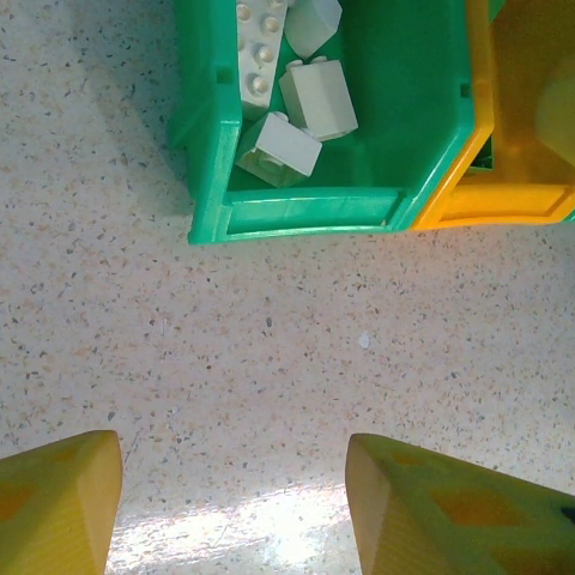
**Question:** How far should you strafe to line up with the yellow bin at column 531, row 186? Give it in centimeters. Write numbers in words.
**Answer:** Right seventeen centimetres

**Question:** In the camera on the hand, the green bin at column 400, row 50 is how much up or down from the gripper center line? Give it in centimeters. Write numbers in words.
**Answer:** Up seven centimetres

**Question:** Is the green bin at column 400, row 50 left or right of the robot hand?
**Answer:** Right

**Question:** What forward distance along the gripper's axis separates the fingertips from the green bin at column 400, row 50? Give it in centimeters. Write numbers in words.
**Answer:** Nineteen centimetres

**Question:** How much reach is still needed along the approach axis to get level with the yellow bin at column 531, row 186? Give it in centimeters. Write numbers in words.
**Answer:** Nineteen centimetres

